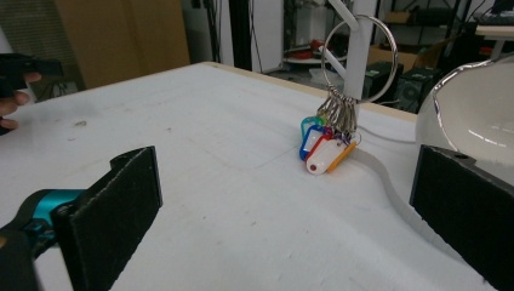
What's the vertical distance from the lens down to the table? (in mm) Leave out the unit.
171
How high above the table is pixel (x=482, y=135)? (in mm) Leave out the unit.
46
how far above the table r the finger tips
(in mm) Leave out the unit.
107
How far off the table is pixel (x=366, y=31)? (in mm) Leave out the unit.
131
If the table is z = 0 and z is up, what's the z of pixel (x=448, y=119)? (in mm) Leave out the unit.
59
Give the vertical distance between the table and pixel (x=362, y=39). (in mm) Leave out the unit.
124
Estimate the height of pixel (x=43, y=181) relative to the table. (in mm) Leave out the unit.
0
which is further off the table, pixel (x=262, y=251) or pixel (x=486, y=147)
pixel (x=486, y=147)
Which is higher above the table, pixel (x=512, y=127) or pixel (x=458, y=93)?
pixel (x=458, y=93)
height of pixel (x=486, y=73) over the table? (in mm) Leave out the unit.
100
